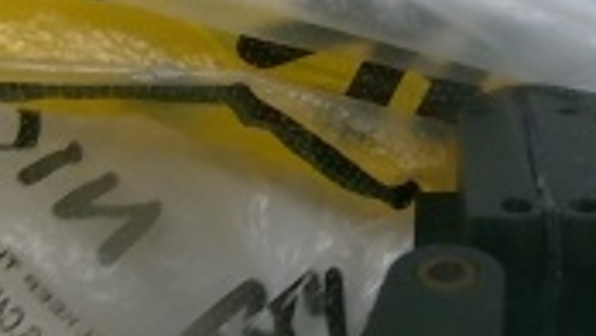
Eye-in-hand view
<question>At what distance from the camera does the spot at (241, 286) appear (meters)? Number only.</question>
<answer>0.11</answer>
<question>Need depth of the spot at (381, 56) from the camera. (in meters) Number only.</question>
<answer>0.11</answer>
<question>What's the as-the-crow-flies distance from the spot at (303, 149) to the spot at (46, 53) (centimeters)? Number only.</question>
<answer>4</answer>
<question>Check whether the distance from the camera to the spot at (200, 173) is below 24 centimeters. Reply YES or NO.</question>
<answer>YES</answer>
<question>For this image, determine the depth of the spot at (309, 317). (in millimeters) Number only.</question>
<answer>105</answer>
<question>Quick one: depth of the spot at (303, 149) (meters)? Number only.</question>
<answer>0.11</answer>
